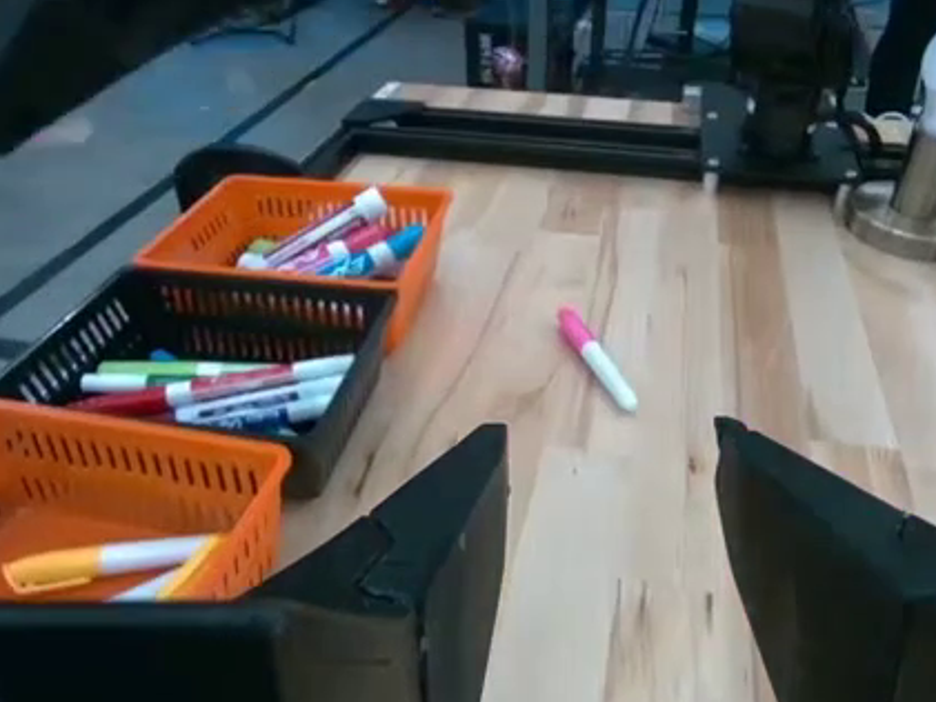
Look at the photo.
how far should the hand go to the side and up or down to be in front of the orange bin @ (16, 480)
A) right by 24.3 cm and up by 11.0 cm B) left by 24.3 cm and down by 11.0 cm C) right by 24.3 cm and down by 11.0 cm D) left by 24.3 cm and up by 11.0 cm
B
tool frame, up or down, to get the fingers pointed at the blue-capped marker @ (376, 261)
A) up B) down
B
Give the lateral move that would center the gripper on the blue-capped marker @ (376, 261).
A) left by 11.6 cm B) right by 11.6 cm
A
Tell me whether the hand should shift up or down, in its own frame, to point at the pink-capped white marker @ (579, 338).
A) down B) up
A
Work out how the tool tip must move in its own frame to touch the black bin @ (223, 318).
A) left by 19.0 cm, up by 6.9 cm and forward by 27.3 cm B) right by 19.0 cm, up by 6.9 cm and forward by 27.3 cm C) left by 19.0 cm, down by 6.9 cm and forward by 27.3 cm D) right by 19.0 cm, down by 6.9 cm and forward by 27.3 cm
C
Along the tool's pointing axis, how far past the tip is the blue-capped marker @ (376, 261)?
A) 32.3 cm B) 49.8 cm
A
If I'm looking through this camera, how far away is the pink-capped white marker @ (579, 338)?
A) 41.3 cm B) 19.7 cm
A
